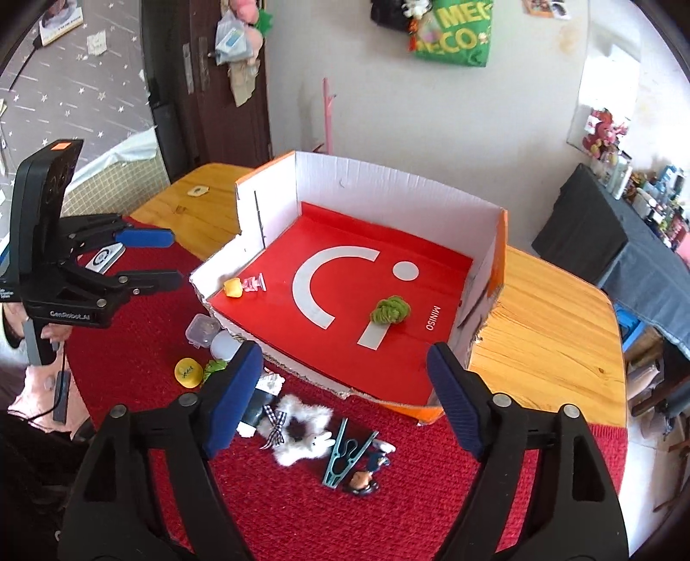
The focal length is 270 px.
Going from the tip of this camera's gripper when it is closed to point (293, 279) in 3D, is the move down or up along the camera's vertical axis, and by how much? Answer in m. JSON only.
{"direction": "up", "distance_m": 0.042}

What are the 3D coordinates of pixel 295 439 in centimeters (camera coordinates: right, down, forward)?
(-3.5, 12.8, 19.1)

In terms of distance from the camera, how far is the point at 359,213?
34.4 centimetres

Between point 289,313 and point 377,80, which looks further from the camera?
point 377,80

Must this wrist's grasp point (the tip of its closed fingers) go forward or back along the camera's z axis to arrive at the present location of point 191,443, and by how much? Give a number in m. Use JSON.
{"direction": "back", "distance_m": 0.076}

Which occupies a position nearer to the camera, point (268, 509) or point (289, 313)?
point (268, 509)

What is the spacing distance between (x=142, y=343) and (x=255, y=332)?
0.150 meters

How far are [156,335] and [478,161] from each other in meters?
1.284

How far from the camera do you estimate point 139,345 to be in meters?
0.245

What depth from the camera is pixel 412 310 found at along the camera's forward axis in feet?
0.904

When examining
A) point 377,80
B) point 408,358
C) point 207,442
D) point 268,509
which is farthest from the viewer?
point 377,80

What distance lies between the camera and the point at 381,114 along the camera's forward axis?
3.448 feet

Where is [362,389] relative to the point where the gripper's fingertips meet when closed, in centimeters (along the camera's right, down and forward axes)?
(2.0, 5.5, 9.1)

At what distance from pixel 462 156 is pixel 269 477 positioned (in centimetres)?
130.0

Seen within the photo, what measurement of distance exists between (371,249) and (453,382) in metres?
0.267

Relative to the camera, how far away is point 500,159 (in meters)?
0.919

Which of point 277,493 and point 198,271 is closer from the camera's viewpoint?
point 277,493

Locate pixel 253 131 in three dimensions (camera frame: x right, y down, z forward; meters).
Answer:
(-0.436, -0.791, 1.169)

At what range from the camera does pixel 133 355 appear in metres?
0.236

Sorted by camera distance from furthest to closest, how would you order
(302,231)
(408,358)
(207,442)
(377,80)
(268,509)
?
(377,80) → (302,231) → (408,358) → (268,509) → (207,442)

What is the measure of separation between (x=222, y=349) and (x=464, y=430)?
227mm

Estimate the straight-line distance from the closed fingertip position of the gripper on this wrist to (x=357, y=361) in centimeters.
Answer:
11.6

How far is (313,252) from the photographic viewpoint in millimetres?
336

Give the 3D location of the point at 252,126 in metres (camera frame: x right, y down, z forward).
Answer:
(-0.439, -0.806, 1.139)

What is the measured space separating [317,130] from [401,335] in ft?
4.027

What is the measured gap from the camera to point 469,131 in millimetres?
928

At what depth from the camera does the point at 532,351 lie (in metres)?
0.241
